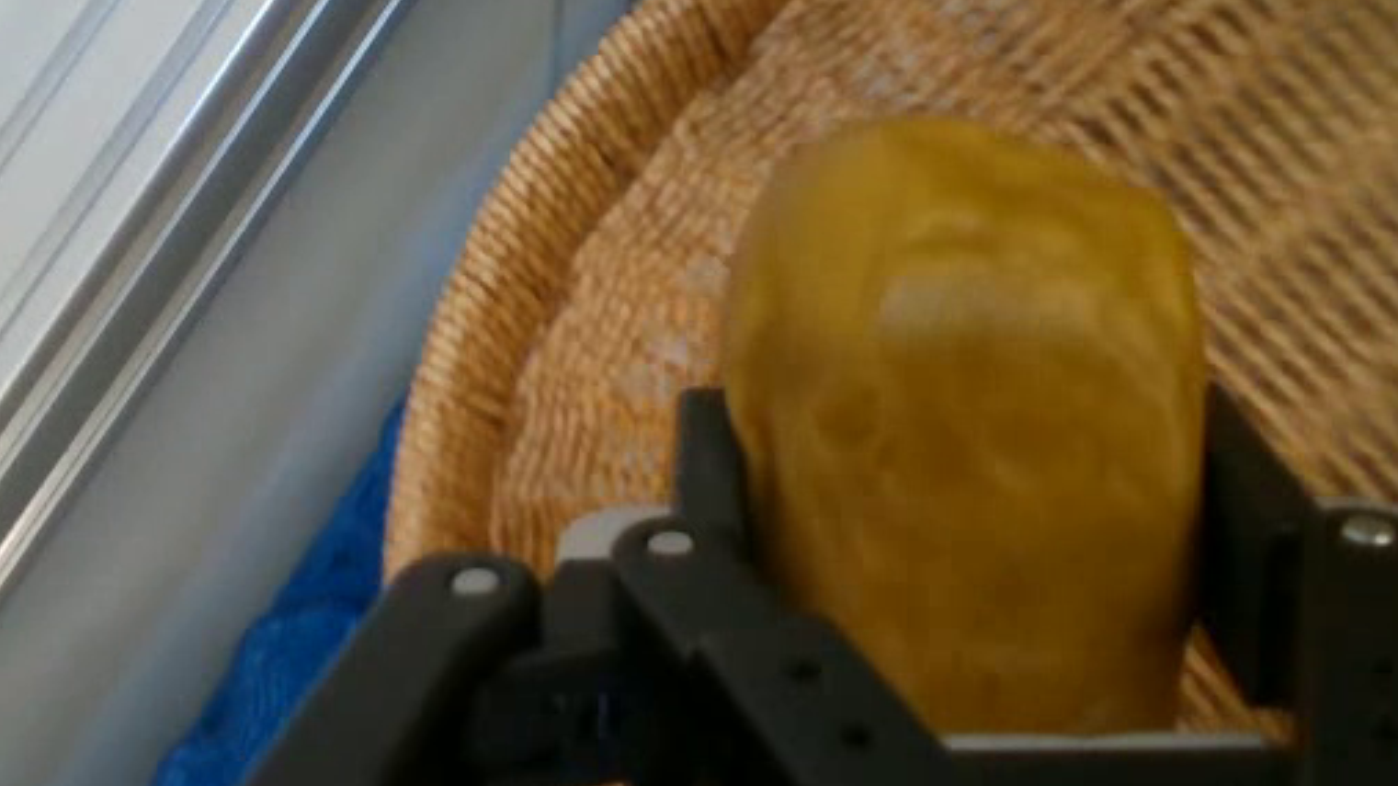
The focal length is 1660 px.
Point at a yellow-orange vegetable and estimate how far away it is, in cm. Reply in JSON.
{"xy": [963, 365], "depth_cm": 15.1}
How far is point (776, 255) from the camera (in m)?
0.17
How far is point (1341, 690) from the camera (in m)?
0.11
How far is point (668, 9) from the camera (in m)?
0.28
